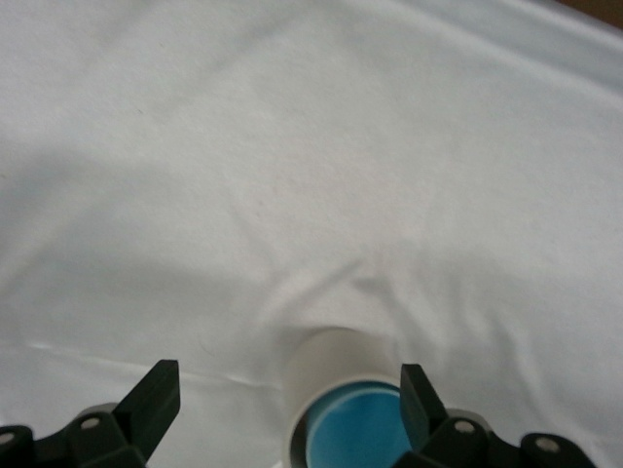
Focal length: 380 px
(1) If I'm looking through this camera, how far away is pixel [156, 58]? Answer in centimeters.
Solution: 26
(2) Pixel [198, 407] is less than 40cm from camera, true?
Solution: Yes.
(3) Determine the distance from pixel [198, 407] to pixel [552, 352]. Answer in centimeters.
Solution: 30
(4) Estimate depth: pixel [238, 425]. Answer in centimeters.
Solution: 30
